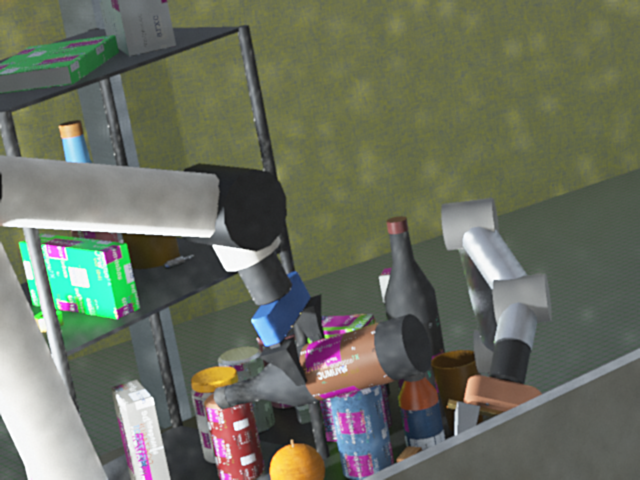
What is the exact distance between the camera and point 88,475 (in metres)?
2.11

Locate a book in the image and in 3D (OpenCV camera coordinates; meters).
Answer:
[55,63], at (-0.331, -0.221, 2.314)

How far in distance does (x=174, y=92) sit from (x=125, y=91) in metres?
0.16

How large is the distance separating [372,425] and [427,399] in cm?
9.2

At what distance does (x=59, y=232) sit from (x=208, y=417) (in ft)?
9.89

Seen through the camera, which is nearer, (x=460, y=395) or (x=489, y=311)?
(x=489, y=311)

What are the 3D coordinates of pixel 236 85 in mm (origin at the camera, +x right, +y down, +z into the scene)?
(-259, -479, 5730)

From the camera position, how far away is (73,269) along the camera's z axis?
242.1cm

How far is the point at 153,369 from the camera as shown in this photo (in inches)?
191.67

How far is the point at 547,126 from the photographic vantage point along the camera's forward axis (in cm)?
632.3

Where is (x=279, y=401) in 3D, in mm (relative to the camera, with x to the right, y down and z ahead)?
(-52, 209, 2394)

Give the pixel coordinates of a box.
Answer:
[86, 275]

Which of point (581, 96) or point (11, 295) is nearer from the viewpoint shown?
point (11, 295)

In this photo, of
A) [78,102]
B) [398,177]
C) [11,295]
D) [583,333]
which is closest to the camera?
[11,295]

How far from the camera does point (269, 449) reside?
2707 mm

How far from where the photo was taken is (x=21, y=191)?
2.03 meters

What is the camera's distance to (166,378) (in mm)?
2836

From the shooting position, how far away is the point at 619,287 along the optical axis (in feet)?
17.62

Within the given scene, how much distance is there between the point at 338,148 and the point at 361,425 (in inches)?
136.40
